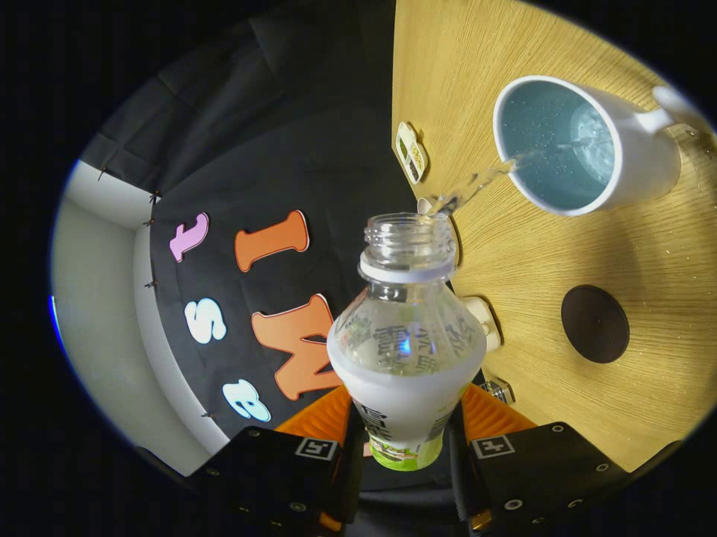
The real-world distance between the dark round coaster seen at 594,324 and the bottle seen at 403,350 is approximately 27 centimetres.
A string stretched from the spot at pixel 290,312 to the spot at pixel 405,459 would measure 74 centimetres.
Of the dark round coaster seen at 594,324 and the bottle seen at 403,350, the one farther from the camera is the dark round coaster.
